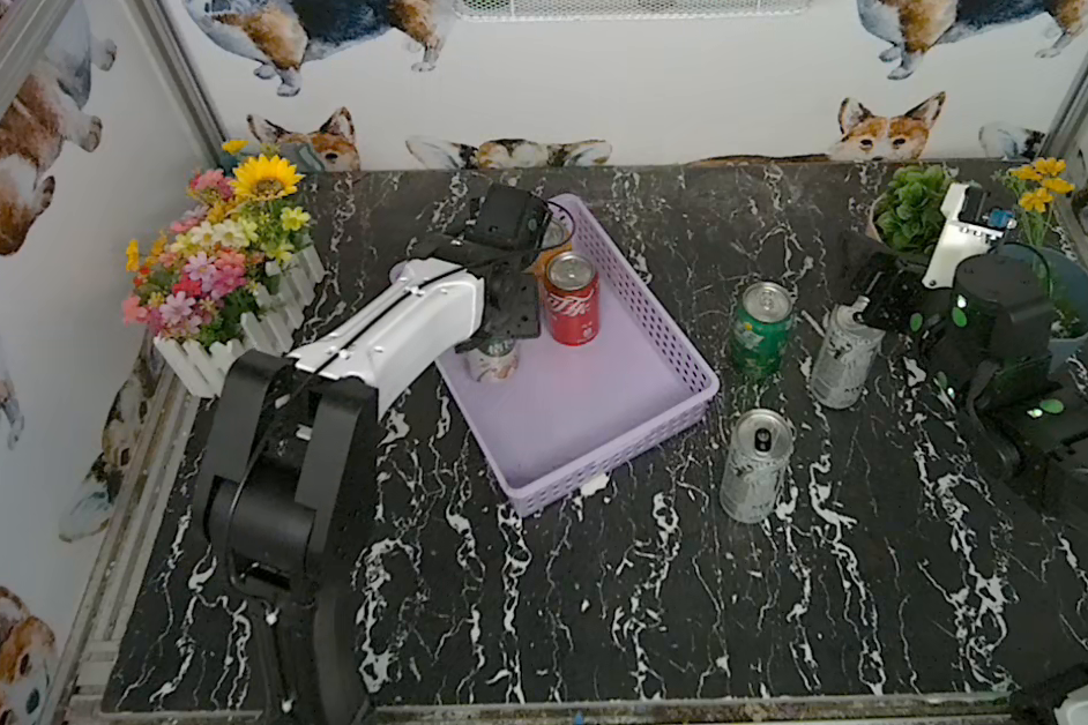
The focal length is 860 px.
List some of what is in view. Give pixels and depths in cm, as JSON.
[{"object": "green soda can", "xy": [760, 334], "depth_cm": 95.5}, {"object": "red cola can", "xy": [573, 278], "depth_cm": 97.5}, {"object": "green artificial succulent plant", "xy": [911, 210], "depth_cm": 99.8}, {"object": "yellow artificial flower stem", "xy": [1036, 182], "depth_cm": 96.4}, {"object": "colourful artificial flower bouquet", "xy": [199, 281], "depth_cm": 89.3}, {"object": "blue-grey plastic flower pot", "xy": [1077, 301], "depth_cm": 96.8}]
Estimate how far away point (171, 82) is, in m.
1.095
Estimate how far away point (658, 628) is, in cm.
84.4
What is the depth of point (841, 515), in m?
0.913
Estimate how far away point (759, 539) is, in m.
0.897
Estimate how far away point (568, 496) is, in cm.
92.5
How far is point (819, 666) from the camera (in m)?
0.818
